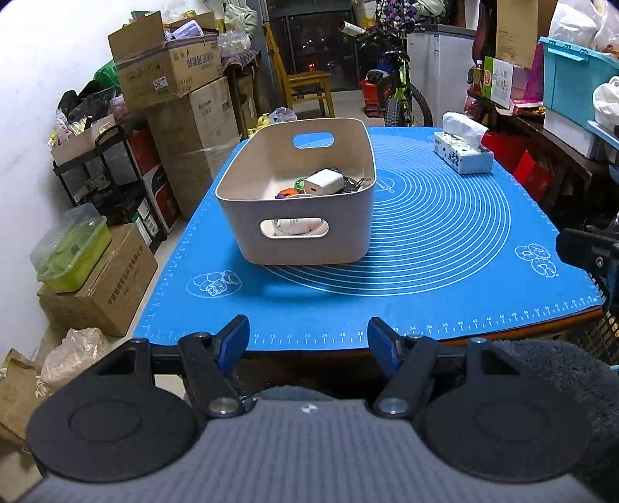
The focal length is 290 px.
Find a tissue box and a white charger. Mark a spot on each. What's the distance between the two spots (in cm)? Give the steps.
Tissue box: pixel (452, 149), depth ≈ 53.2 cm
White charger: pixel (325, 182), depth ≈ 45.1 cm
Gap across the image ≈ 29.8 cm
Depth gap = 53.2 - 45.1 = 8.1 cm
Distance = √(gap across the image² + depth gap²) = √(29.8² + 8.1²) = 30.9 cm
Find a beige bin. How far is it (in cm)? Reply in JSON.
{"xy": [269, 163], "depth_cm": 55.5}
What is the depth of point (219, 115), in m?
1.168
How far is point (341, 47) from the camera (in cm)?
266.1
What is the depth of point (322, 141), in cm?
58.8
